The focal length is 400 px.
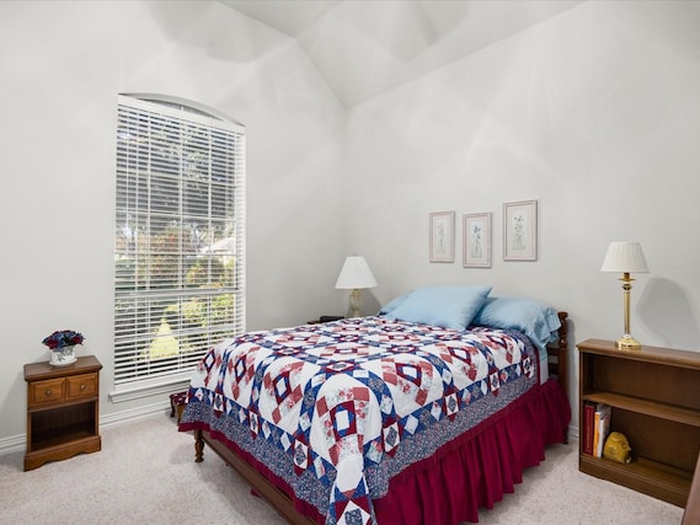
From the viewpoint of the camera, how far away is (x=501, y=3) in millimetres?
3131

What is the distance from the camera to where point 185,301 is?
3.51m

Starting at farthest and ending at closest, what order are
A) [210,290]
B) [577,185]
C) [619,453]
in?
1. [210,290]
2. [577,185]
3. [619,453]

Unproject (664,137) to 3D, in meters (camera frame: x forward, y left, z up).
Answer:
(2.61, -1.97, 0.79)

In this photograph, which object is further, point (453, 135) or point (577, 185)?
point (453, 135)

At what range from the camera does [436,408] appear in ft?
6.29

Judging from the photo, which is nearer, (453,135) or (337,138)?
(453,135)

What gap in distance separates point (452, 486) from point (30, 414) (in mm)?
2492

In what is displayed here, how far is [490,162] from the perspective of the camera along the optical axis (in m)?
3.44

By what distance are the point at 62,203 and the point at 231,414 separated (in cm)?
199

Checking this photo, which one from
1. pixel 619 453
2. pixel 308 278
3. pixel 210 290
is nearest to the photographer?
pixel 619 453

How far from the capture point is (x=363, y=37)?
3892mm

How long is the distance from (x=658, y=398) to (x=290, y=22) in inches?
168

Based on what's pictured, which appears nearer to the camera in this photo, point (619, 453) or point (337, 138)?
point (619, 453)

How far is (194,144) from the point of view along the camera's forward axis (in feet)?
11.7

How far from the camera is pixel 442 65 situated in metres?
3.77

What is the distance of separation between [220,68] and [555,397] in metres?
3.85

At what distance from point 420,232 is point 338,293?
1.25m

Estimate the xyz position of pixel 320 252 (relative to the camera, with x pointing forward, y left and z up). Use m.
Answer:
(4.48, 0.33, 0.11)

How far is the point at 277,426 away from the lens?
5.93ft

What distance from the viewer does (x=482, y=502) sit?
208 cm

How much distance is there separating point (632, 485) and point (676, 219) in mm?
1589

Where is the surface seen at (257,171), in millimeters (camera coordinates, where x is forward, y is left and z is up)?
(3933, 908, 893)
